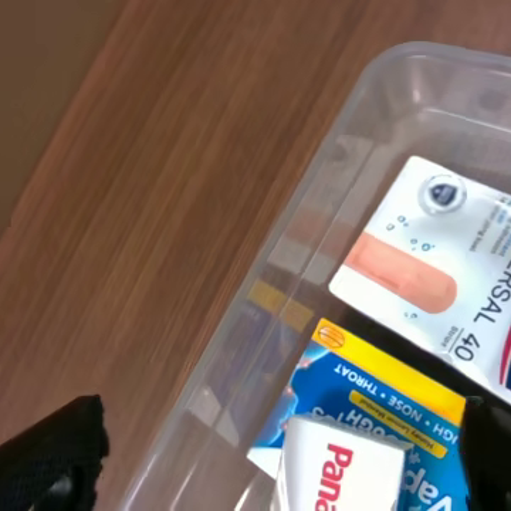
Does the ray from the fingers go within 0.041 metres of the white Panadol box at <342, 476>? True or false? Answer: false
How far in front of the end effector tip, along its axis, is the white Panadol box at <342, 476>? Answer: about 5.6 centimetres
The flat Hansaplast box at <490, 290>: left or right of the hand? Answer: right
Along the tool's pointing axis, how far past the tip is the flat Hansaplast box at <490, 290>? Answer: about 9.7 centimetres
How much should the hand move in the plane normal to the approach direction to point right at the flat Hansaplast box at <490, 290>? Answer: 8.7 centimetres right; 2.6 centimetres down
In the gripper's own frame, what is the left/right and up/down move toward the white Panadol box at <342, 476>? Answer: 2.4 centimetres right; 8.8 centimetres down
